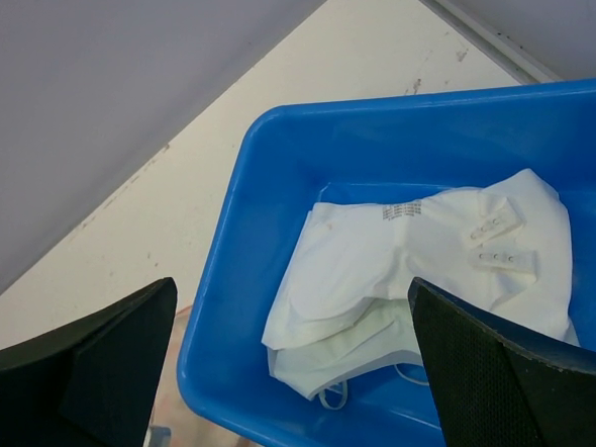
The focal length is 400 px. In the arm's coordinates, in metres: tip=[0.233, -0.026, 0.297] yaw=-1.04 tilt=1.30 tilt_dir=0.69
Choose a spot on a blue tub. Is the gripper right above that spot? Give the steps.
Blue tub: pixel (255, 170)
Spot straight below the gripper: (446, 341)
Error right in the image ≈ -0.150 m
Error up in the image ≈ 0.174 m
Image right, in the arm's axes = (cos(yaw), sin(yaw)) = (cos(-1.04), sin(-1.04)) = (0.506, -0.862)
Image up, in the arm's axes = (-sin(yaw), cos(yaw)) = (0.862, 0.506)
Move = error right × image right + error up × image up = -0.150 × (0.506, -0.862) + 0.174 × (0.862, 0.506) = (0.074, 0.217) m
Goal = tip + move = (0.233, -0.026) + (0.074, 0.217) = (0.307, 0.191) m
Length of the move = √(0.074² + 0.217²) = 0.229 m
Lined up (within 0.02 m)? 0.229 ≥ 0.02, so no
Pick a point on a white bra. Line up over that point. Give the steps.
White bra: pixel (406, 261)
Spot straight below the gripper: (446, 341)
Error right in the image ≈ -0.014 m
Error up in the image ≈ 0.065 m
Image right, in the arm's axes = (cos(yaw), sin(yaw)) = (cos(-1.04), sin(-1.04)) = (0.506, -0.862)
Image up, in the arm's axes = (-sin(yaw), cos(yaw)) = (0.862, 0.506)
Move = error right × image right + error up × image up = -0.014 × (0.506, -0.862) + 0.065 × (0.862, 0.506) = (0.049, 0.045) m
Goal = tip + move = (0.233, -0.026) + (0.049, 0.045) = (0.282, 0.019) m
Length of the move = √(0.049² + 0.045²) = 0.067 m
Lined up already (within 0.02 m)? 0.067 ≥ 0.02, so no
